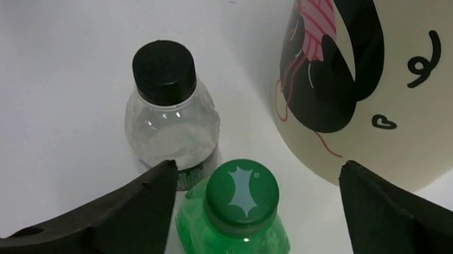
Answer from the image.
If you tore the picture into two strips with a vertical tear separating the black cap @ 164,73 from the green bottle @ 236,234, which strip would the green bottle @ 236,234 be on, the left or right strip?
Right

To slide the green bottle @ 236,234 until it touches the black cap @ 164,73, which way, left or right, must the green bottle @ 236,234 be pushed as seen in the image?
Left

